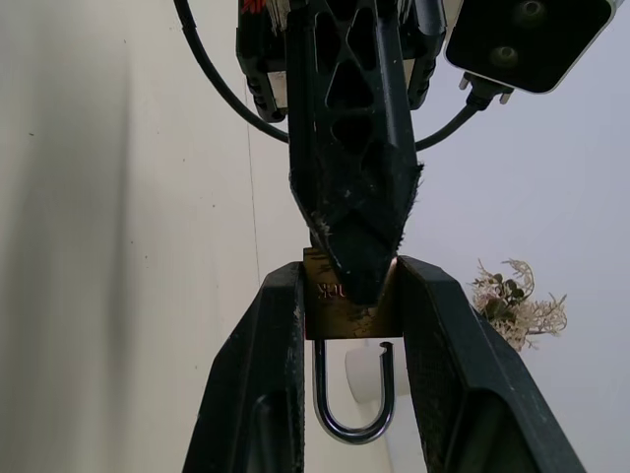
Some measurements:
Depth reading at the brass padlock @ (347,306)? Measure in inches.
Around 3.6 inches.
Distance from camera: which is greater, the spot at (132,125) or the spot at (317,188)?
The spot at (132,125).
I'd like the distance from the camera to the spot at (85,431). Measure in inches.
Around 6.5 inches.
Determine whether the spot at (286,367) or the spot at (294,104) is closer to the camera.
The spot at (286,367).
What's the distance from my viewpoint to the spot at (386,29)? Measure in inches.
Around 3.3 inches.
What's the range from the camera to the spot at (260,322)? Measure in inches.
Around 2.8 inches.
